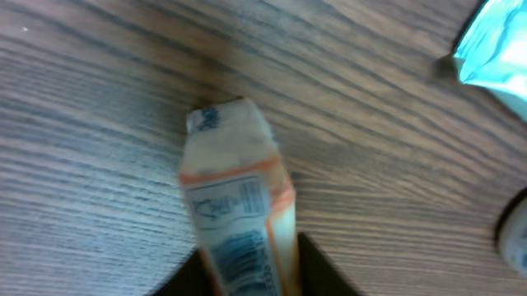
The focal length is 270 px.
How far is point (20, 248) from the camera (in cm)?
10.7
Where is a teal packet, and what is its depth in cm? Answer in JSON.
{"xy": [491, 50], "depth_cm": 10.4}
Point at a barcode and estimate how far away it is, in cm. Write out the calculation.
Location: (239, 254)
Edge pixels: (220, 273), (266, 262)
Span in pixels = √((266 - 220)² + (273 - 262)²) = 47 px
Actual span ≈ 1.1 cm
Depth = focal length × actual span / span in pixels = 270 × 1.1 / 47 = 6.3 cm
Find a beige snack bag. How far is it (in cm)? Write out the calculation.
Location: (235, 181)
Edge pixels: (192, 218), (293, 190)
Span in pixels = √((293 - 192)² + (218 - 190)²) = 105 px
Actual span ≈ 2.5 cm
Depth = focal length × actual span / span in pixels = 270 × 2.5 / 105 = 6.4 cm
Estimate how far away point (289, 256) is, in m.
0.067
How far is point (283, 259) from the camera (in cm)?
6.6
